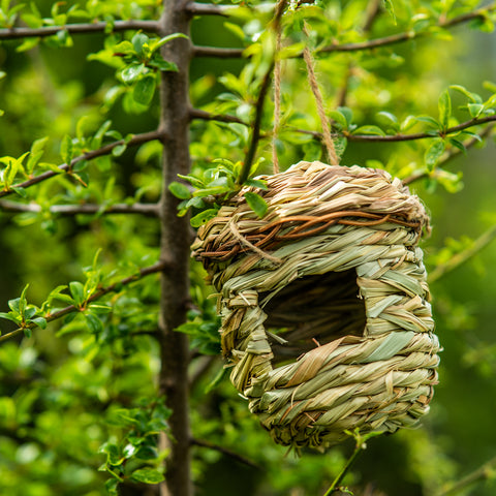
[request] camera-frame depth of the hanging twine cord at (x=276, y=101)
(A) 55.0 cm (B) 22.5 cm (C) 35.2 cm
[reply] (C)
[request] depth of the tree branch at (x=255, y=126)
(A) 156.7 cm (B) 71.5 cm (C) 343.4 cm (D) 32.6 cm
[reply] (D)
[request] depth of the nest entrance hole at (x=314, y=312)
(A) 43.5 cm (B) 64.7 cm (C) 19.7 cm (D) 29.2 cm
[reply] (A)
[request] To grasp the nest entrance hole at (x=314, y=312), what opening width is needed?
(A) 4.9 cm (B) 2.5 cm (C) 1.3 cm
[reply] (A)
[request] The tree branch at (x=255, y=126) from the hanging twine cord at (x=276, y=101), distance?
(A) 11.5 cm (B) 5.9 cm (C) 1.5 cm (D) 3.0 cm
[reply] (D)
